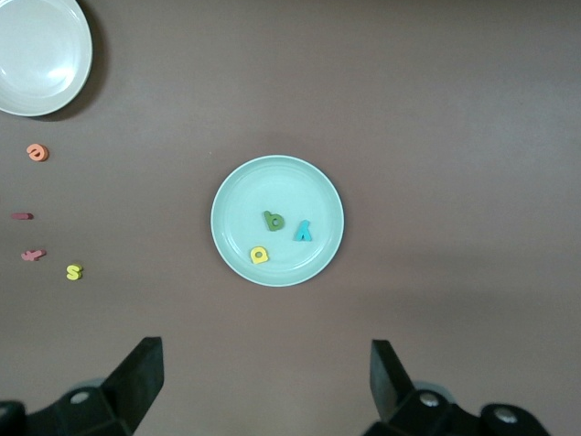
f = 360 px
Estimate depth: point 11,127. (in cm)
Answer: around 54.5 centimeters
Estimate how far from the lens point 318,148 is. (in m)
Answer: around 0.538 meters
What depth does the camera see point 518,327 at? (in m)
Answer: around 0.569 meters
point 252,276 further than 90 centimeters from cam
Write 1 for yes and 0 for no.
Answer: 0
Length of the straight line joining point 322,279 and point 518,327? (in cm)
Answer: around 33.0 centimeters
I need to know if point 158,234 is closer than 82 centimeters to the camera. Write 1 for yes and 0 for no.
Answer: 1
